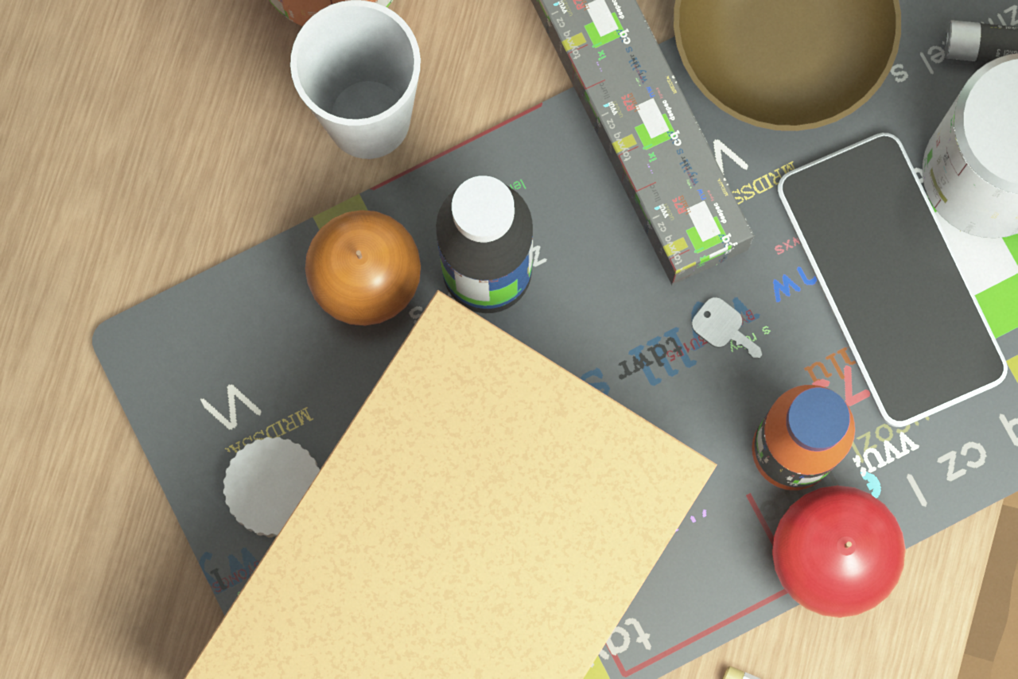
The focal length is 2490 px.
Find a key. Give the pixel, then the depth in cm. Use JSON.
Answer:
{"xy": [722, 327], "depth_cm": 134.4}

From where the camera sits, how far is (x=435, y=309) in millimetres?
1259

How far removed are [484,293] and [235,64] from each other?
20.7cm

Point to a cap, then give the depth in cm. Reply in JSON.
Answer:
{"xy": [268, 483], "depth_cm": 131.9}

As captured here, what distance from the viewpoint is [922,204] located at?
1.350m

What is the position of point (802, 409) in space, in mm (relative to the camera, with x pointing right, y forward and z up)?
(144, 1220, -35)

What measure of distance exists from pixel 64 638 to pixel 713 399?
14.56 inches

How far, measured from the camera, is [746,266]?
1.353m

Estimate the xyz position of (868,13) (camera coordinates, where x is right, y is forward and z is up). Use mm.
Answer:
(197, 1363, 179)

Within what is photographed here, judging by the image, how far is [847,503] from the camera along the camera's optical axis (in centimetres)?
127.4

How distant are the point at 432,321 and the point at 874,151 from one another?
0.273m

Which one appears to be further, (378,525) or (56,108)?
(56,108)

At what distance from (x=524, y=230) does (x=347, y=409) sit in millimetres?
167

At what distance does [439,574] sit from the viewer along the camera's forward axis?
1236 mm

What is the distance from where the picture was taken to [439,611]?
1.233 m

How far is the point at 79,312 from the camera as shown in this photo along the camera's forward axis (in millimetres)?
1353

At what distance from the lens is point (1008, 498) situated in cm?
200.5

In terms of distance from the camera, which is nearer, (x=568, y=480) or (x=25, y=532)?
(x=568, y=480)
